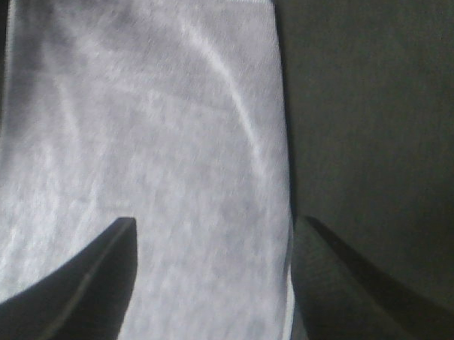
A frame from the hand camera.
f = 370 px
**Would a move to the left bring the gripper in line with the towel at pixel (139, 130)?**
Yes.

